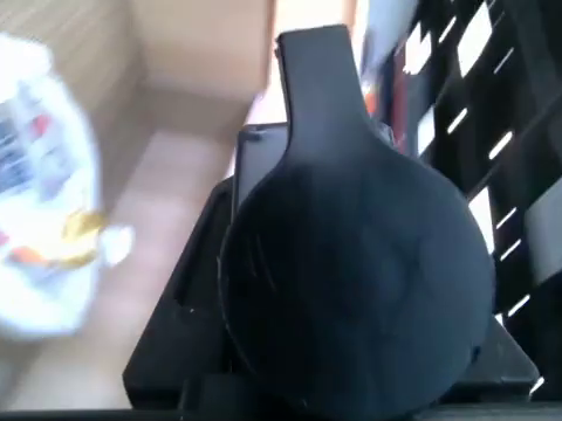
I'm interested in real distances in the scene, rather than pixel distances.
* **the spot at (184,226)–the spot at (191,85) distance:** 27.8 cm.
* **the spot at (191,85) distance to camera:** 74.8 cm.
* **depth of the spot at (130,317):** 60.5 cm.
